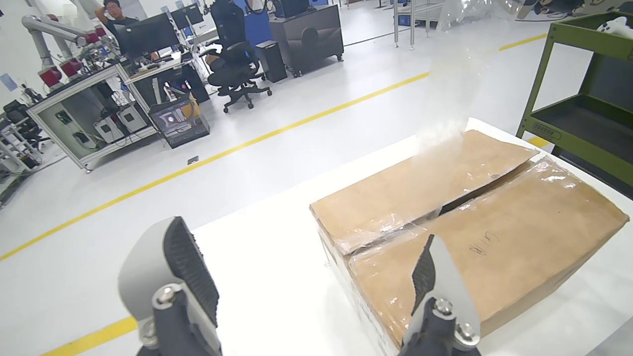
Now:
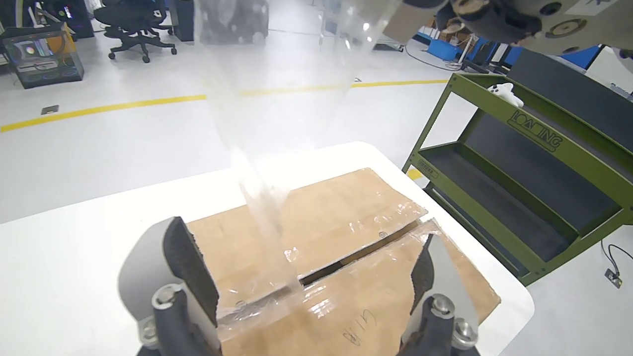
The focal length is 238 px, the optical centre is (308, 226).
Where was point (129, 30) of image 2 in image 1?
[234, 86]
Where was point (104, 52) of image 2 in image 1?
[219, 109]
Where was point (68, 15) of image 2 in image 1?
[189, 86]
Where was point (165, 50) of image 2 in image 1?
[262, 94]
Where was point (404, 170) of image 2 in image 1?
[518, 136]
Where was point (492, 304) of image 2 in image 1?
[619, 222]
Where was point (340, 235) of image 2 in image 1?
[454, 183]
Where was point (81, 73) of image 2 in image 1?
[208, 128]
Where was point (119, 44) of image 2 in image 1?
[229, 99]
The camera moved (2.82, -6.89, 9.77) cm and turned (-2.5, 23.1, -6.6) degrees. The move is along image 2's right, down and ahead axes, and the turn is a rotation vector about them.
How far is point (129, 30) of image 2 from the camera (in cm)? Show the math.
Match in image 1: (234, 86)
Lens distortion: too large to triangulate
Depth by eye: about 222.3 cm
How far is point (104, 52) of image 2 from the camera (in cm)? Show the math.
Match in image 1: (219, 109)
Lens distortion: too large to triangulate
Depth by eye: about 236.1 cm
